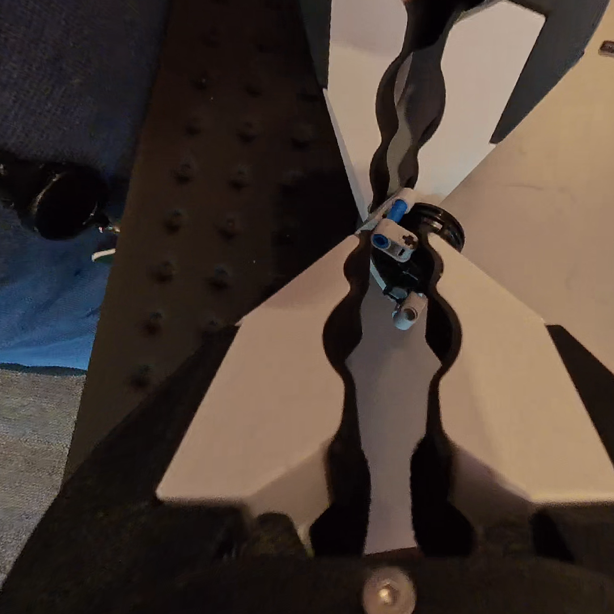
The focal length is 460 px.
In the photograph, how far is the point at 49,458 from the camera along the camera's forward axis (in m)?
1.442

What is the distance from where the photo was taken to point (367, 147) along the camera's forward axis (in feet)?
0.533

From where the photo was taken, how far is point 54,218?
0.638ft

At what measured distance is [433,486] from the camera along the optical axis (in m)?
0.188

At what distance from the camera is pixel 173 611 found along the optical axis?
0.176 ft

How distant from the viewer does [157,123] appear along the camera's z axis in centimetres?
20.9

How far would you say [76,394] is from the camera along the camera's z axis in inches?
56.83

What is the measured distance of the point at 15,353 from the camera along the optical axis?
0.346 m

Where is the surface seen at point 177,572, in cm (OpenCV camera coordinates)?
(-1.4, 3.1, 6.1)

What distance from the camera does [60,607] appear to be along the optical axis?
0.198ft
